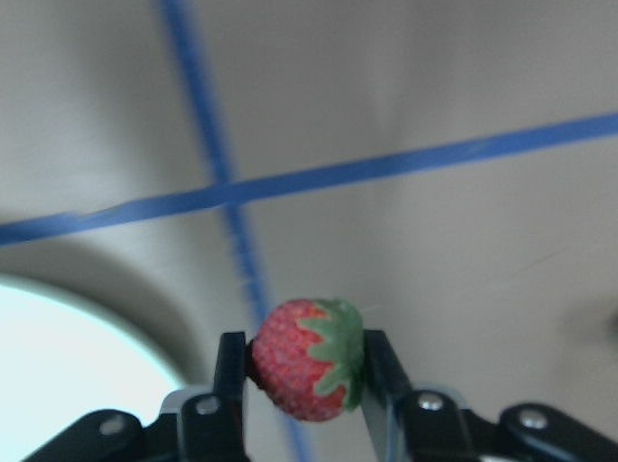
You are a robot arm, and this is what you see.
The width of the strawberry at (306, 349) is 3 cm.
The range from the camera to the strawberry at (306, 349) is 13 cm.
